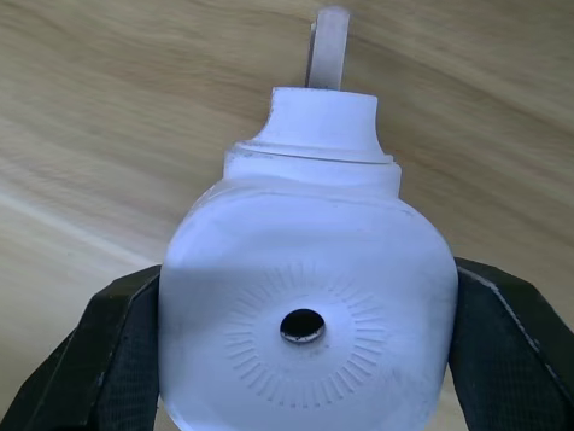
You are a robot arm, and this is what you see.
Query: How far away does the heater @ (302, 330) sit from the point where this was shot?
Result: 9.0 cm
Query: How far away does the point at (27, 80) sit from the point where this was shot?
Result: 12.8 cm
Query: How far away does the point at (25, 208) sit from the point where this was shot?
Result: 13.5 cm
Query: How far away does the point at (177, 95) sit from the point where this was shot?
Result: 12.6 cm
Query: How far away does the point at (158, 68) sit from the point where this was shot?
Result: 12.5 cm
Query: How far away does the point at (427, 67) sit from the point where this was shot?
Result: 11.9 cm
